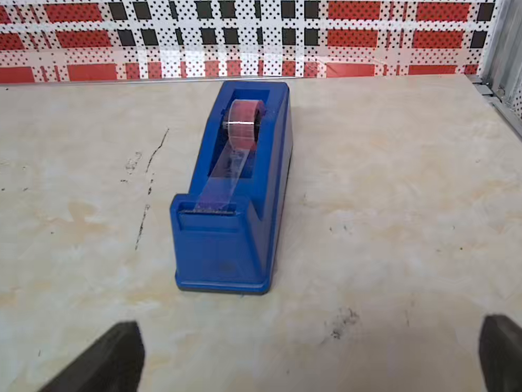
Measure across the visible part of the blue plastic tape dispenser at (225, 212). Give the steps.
Actual size ≈ 15.5 cm
Edge pixels: (213, 290), (246, 81)
Size in pixels = √((246 − 213)² + (290 − 81)²) = 212 px
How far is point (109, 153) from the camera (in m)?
0.346
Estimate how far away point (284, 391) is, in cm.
18.9
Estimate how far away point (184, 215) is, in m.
0.197
